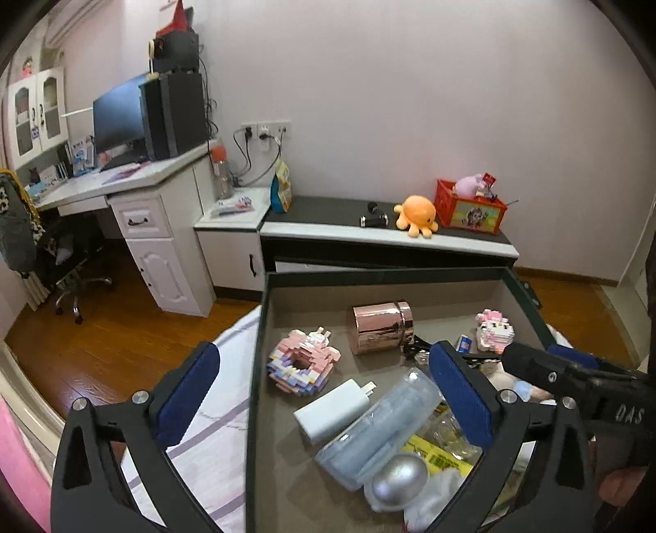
As for point column 461, row 255 and the striped bed at column 213, row 431, the farther away is point column 461, row 255.
As for the pink block donut at column 301, row 365 and the silver egg at column 400, row 478, the farther away is the pink block donut.
As for point column 445, row 231 and the white charger at column 334, row 410, the farther away is point column 445, row 231.
As for the shiny pink jar at column 383, row 326 and point column 240, row 220, the farther away is point column 240, row 220.
As for the box at column 280, row 437 and point column 155, row 121, the farther away is point column 155, row 121.
As for point column 276, row 278 and point column 256, row 372, the farther away is point column 276, row 278.
The distance from the camera to point column 520, row 349 comes out to 10.2 centimeters.
In the real scene, the striped bed at column 213, row 431 and the silver egg at column 400, row 478 are separated by 14.9 centimeters, point to point.
